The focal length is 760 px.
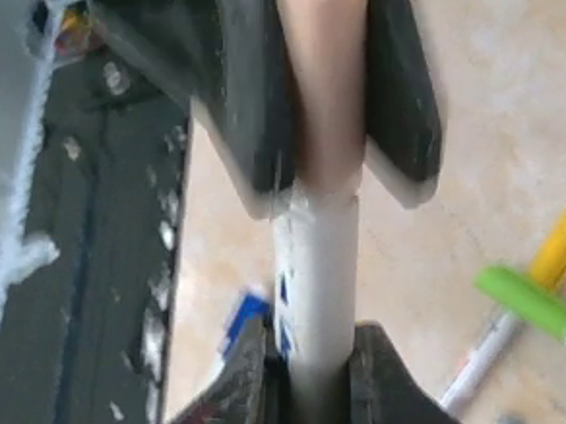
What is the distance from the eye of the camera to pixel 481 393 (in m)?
0.30

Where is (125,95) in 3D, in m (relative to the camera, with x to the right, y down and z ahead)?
(-0.095, -0.070, 0.473)

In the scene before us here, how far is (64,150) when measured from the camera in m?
0.48

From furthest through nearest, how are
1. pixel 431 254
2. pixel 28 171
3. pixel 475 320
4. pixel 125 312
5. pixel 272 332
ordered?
pixel 28 171 > pixel 125 312 > pixel 431 254 > pixel 475 320 > pixel 272 332

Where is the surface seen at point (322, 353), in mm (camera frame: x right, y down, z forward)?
(6, 23, 120)

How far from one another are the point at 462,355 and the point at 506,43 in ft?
0.50

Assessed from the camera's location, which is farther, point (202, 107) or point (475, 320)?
point (475, 320)

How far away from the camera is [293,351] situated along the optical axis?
12.2 centimetres

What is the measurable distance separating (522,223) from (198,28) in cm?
22.3

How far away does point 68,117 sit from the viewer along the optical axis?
49.6 centimetres

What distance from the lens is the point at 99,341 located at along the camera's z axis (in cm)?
40.8

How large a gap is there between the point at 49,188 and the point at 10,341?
0.10m

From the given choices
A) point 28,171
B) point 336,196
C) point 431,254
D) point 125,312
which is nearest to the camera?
point 336,196

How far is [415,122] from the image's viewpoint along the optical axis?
97 millimetres

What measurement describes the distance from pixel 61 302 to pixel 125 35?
31.2 centimetres

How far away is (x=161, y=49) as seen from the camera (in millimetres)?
138

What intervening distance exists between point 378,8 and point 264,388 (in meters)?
0.06

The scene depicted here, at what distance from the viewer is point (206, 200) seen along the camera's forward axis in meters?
0.41

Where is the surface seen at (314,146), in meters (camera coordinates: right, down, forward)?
(0.004, -0.009, 0.103)

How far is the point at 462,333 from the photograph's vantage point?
0.31 m

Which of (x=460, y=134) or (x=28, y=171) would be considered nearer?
(x=460, y=134)

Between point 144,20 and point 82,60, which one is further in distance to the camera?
point 82,60
